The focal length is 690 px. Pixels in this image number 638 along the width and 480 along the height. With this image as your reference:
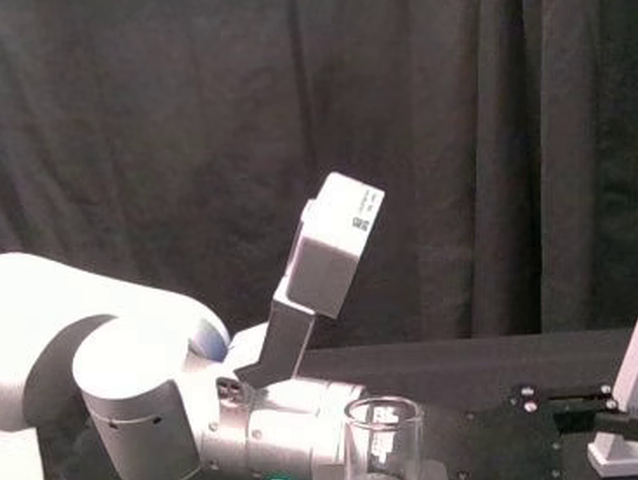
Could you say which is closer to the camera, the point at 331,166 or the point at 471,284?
the point at 471,284

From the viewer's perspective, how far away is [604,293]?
0.839 metres

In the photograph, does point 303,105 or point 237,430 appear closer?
point 237,430

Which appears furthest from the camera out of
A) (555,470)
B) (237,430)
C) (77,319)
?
(77,319)

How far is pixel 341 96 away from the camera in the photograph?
1153mm

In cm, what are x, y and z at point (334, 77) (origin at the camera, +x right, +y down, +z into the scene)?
(2.7, -27.2, 114.6)

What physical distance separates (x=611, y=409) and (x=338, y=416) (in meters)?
0.138

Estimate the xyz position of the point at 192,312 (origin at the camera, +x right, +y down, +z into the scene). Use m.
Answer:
(-0.073, 0.042, 0.396)

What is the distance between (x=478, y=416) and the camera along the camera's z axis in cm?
33.5

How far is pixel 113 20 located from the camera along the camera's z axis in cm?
117.6

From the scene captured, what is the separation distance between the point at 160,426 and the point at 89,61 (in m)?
1.004

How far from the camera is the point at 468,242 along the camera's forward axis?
1085mm

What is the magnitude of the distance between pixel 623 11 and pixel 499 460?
64.9cm

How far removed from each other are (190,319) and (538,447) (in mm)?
196

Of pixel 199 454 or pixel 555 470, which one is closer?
pixel 555 470

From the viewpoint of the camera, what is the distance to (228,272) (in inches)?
50.60

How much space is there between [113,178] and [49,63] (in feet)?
0.744

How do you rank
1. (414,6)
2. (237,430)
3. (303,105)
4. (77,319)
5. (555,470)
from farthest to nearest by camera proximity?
(303,105) > (414,6) > (77,319) > (237,430) > (555,470)

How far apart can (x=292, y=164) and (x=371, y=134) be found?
14.7 centimetres

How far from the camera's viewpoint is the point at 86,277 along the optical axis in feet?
1.398

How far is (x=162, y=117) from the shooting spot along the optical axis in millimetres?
1215

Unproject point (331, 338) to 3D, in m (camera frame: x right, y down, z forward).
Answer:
(0.023, 0.184, 1.283)

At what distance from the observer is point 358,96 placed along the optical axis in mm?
1141
